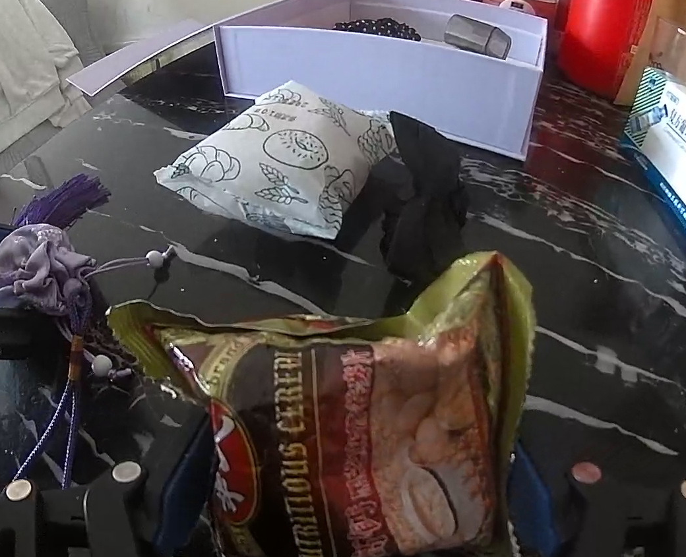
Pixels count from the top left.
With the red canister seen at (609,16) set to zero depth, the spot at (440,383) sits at -7.0 inches.
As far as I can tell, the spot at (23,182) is 9.0 inches from the camera.
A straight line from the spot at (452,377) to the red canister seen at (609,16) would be 15.4 inches long.
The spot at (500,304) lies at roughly 3.5 inches from the camera.
